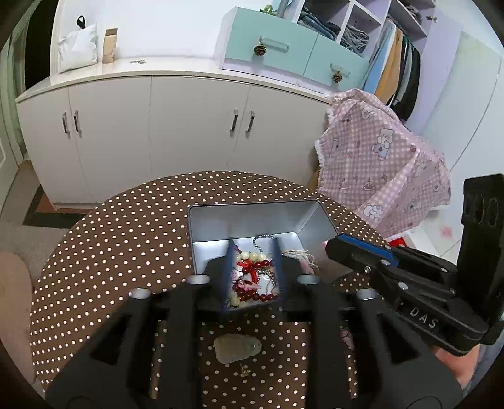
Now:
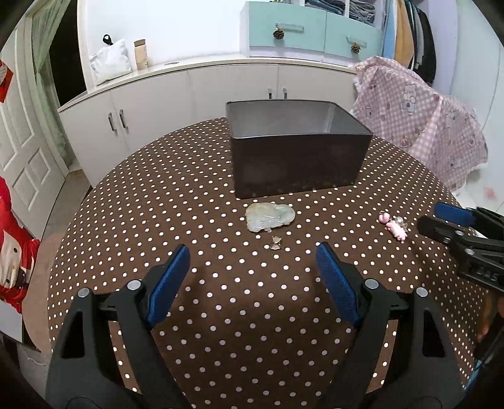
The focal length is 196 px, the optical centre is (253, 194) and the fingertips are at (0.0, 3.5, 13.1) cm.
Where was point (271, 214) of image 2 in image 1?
[238, 347]
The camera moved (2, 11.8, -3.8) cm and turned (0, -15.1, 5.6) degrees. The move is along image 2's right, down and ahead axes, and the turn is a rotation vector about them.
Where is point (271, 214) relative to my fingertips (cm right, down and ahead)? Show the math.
Same point in image 1: (238, 347)
Lens distortion: too large to triangulate
Estimated depth ≈ 16.8 cm
Right of the camera = (x - centre x) × depth / focal length = (271 - 253) × 16.8 / 196 = 1.5 cm
Down from the camera = (y - centre y) × depth / focal length = (214 - 194) × 16.8 / 196 = 1.7 cm
From the fingertips = (right, down, depth) - fingertips = (1.5, 1.7, 16.8) - (0.0, 3.5, 13.1) = (1.5, -1.8, 3.7) cm
If I closed now, would that point be between the fingertips? no
